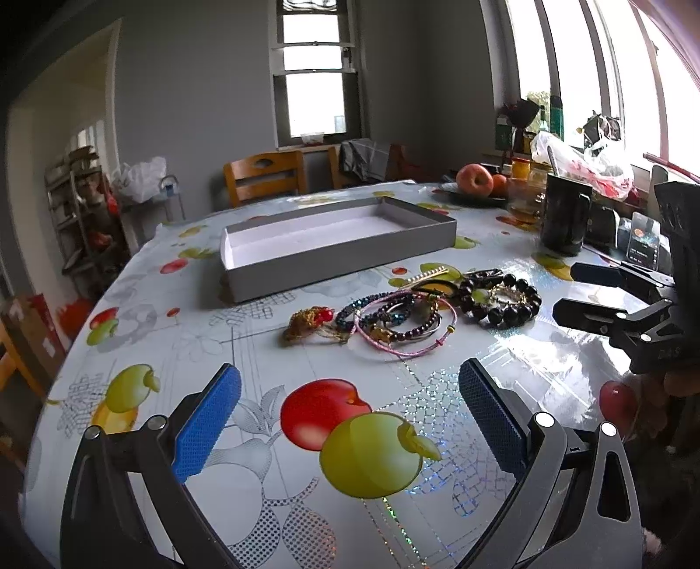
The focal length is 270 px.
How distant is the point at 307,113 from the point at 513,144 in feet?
3.698

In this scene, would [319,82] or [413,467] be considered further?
[319,82]

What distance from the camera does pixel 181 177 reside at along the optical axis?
1131mm

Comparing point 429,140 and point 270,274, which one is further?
point 429,140

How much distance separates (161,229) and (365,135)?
129.0cm

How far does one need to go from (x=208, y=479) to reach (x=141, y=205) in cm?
133.0

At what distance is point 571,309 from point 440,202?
515 millimetres

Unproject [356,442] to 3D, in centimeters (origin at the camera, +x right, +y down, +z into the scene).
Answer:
(0.3, 8.3, 12.9)

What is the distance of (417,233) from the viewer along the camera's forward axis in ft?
1.030

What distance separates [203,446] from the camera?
69mm

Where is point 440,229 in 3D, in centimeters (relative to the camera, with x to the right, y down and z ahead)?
(11.5, -7.8, 32.8)

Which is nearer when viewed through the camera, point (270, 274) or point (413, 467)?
point (413, 467)

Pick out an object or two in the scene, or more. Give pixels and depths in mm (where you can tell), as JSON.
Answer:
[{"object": "pink cord bangle", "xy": [405, 328]}, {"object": "red-and-gold charm", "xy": [309, 322], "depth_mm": 196}, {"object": "dark bead bracelet", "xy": [501, 300]}, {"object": "black mug", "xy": [565, 217], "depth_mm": 298}, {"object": "phone", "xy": [643, 241]}, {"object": "shallow grey box", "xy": [337, 245], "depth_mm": 273}]

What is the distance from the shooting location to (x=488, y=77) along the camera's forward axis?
828 mm

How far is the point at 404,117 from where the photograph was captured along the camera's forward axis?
1.377m

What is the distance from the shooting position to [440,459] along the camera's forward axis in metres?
0.114

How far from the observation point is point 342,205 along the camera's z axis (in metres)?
0.459

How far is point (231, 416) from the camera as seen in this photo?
0.144 meters
